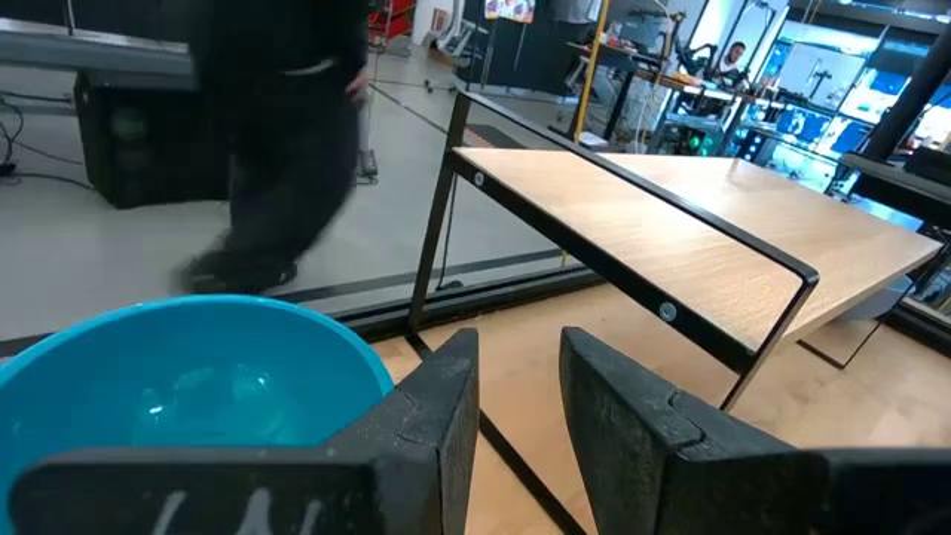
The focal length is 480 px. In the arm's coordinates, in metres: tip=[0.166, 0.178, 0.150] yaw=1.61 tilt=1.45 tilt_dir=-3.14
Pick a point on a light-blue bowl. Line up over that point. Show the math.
Light-blue bowl: at (210, 370)
Where the gripper would land: (508, 401)
Offset right in the picture: about -0.125 m
Offset up in the picture: about 0.109 m
Picture right, in the arm's axes = (cos(yaw), sin(yaw)) = (cos(1.61), sin(1.61)) = (-0.039, 0.999)
Picture up, in the arm's axes = (-sin(yaw), cos(yaw)) = (-0.999, -0.039)
Move = offset right * picture right + offset up * picture up = -0.125 * (-0.039, 0.999) + 0.109 * (-0.999, -0.039) = (-0.104, -0.129) m
New position = tip + move = (0.166, 0.178) + (-0.104, -0.129) = (0.062, 0.049) m
Length of the move = sqrt((-0.104)^2 + (-0.129)^2) = 0.166 m
Lined up already (within 0.02 m)? 0.166 >= 0.02, so no
